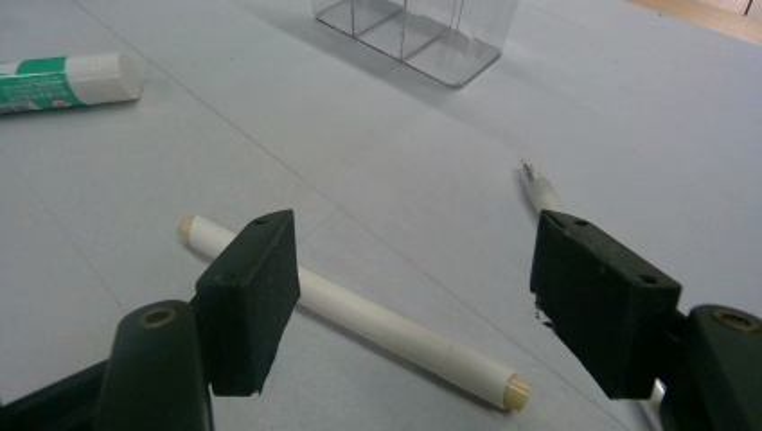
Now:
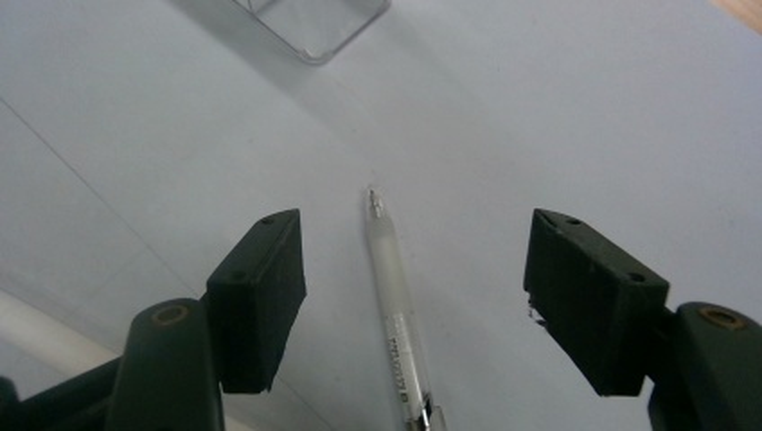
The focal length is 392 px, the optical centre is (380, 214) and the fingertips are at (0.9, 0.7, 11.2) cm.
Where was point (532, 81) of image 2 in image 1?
[631, 98]
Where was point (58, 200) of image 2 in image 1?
[264, 176]
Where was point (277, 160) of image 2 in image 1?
[437, 149]
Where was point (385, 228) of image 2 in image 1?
[544, 187]
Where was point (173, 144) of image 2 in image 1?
[351, 139]
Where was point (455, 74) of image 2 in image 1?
[566, 94]
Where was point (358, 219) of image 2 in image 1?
[515, 188]
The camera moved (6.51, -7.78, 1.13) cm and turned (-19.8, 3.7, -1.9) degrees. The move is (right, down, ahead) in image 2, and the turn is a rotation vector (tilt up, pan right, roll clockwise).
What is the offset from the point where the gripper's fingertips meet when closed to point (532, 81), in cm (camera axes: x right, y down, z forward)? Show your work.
Same point in image 1: (631, 98)
Lens distortion: small
With the camera's turn undone = (631, 98) rotated by (19.8, -3.7, 1.9) degrees = (644, -54)
Parallax in y = -54 - 81 = -135 px
Pixels from centre = -54 - 214 = -268 px
Depth = (focal length * move down - pixels from centre * move ahead) / parallax = (392 * (-7.78) - (-268) * 1.13) / (-135) = (-3049.76 - (-302.84)) / (-135) = -2746.92 / (-135) = 20.3 cm
Right of the camera = (x - centre x) * depth / focal length = (532 - 380) * 20.3 / 392 = 7.9 cm
Down from the camera = (y - centre y) * depth / focal length = (81 - 214) * 20.3 / 392 = -6.9 cm
From the fingertips = (right, down, depth) - fingertips = (7.9, -6.9, 20.3) - (0.9, 0.7, 11.2) = (7.0, -7.6, 9.1) cm
Between the fingers? no
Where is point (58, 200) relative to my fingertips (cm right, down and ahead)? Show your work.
Same point in image 1: (264, 176)
Lens distortion: small
With the camera's turn undone = (264, 176) rotated by (19.8, -3.7, 1.9) degrees = (226, 21)
Parallax in y = 21 - 200 = -179 px
Pixels from centre = 21 - 214 = -193 px
Depth = (focal length * move down - pixels from centre * move ahead) / parallax = (392 * (-7.78) - (-193) * 1.13) / (-179) = (-3049.76 - (-218.09)) / (-179) = -2831.67 / (-179) = 15.8 cm
Right of the camera = (x - centre x) * depth / focal length = (58 - 380) * 15.8 / 392 = -13.0 cm
Down from the camera = (y - centre y) * depth / focal length = (200 - 214) * 15.8 / 392 = -0.6 cm
From the fingertips = (right, down, depth) - fingertips = (-13.0, -0.6, 15.8) - (0.9, 0.7, 11.2) = (-13.9, -1.3, 4.6) cm
Between the fingers? no
